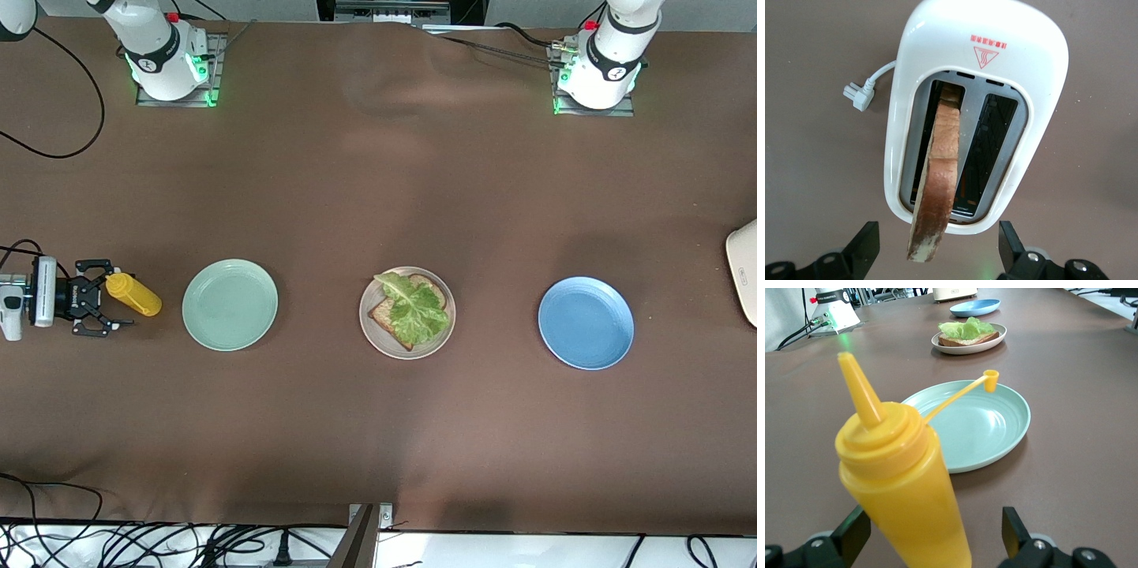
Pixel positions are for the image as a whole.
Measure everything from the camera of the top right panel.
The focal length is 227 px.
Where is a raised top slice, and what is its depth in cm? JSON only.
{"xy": [936, 187], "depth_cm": 12.9}
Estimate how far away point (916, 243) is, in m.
0.141
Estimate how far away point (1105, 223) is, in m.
0.442
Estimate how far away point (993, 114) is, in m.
0.188
